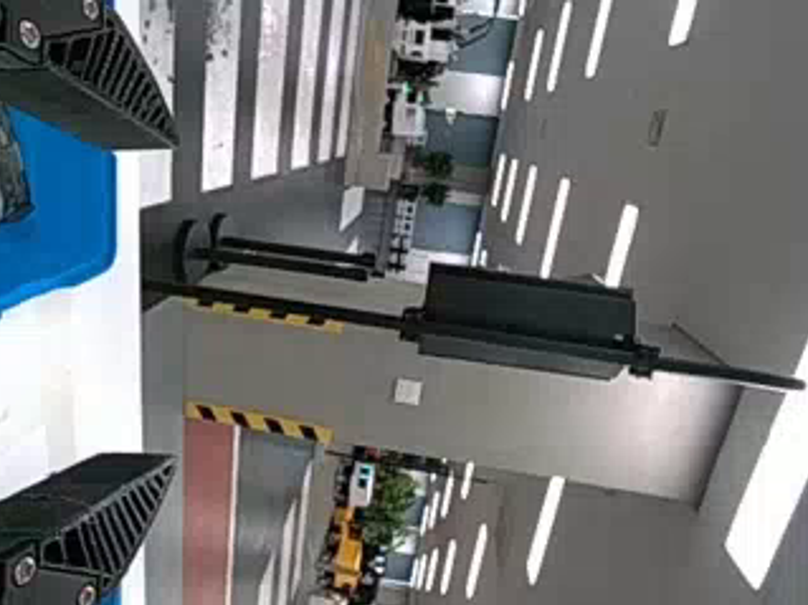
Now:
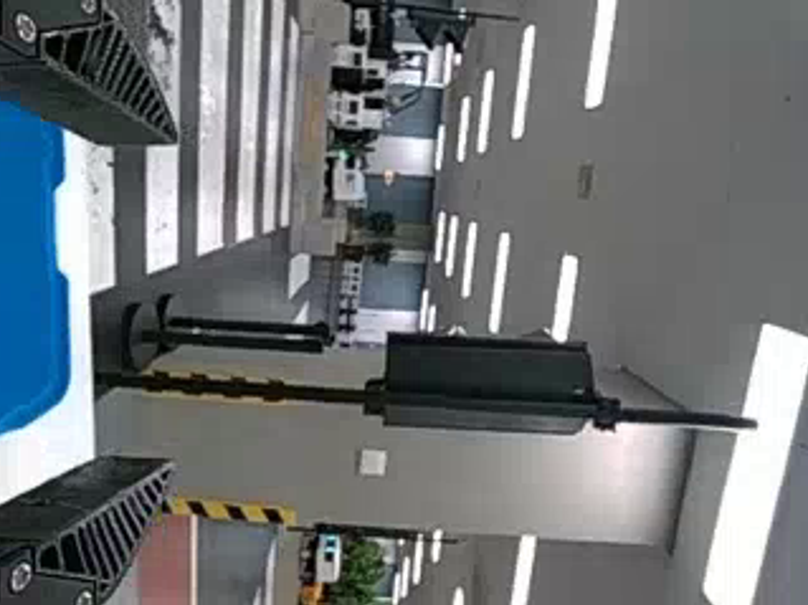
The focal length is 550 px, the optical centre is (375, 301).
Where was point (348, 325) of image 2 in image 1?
[398, 264]
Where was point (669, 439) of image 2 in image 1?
[710, 395]
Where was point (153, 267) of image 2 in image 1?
[208, 185]
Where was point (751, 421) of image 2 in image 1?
[798, 381]
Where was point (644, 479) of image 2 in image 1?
[679, 434]
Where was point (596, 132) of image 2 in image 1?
[678, 72]
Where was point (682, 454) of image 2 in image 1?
[722, 412]
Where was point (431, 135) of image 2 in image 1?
[500, 72]
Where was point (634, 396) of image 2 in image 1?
[680, 350]
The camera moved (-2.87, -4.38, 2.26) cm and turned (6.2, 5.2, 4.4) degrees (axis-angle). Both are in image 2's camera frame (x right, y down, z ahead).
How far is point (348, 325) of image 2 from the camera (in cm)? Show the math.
In image 1: (398, 264)
Lens distortion: small
Without the rotation = (398, 264) rotated by (-6.2, -5.2, -4.4) degrees = (347, 324)
Parallax in x = 347 − 348 = -1 px, too small to triangulate
Estimated depth ≈ 1109.2 cm
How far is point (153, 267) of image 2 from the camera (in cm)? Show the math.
In image 1: (208, 185)
Lens distortion: small
Without the rotation = (208, 185) rotated by (-6.2, -5.2, -4.4) degrees = (149, 258)
Parallax in y = 258 − 267 = -9 px, too small to triangulate
Estimated depth ≈ 273.5 cm
